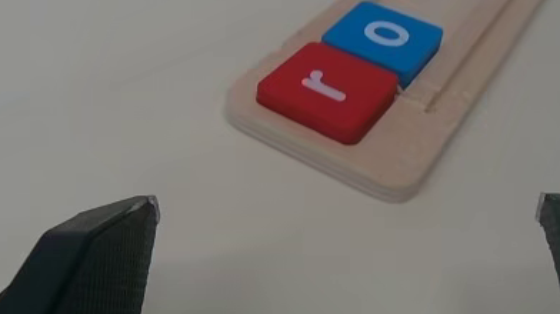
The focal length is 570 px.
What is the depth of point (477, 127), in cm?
17.5
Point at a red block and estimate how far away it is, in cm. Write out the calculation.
Location: (325, 87)
Edges: (278, 65), (381, 115)
Span in pixels = √((381 - 278)² + (115 - 65)²) = 114 px
True span ≈ 3.4 cm
Distance from the camera = focal length × true span / span in pixels = 570 × 3.4 / 114 = 17.0 cm
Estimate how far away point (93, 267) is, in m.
0.074
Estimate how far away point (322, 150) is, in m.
0.155
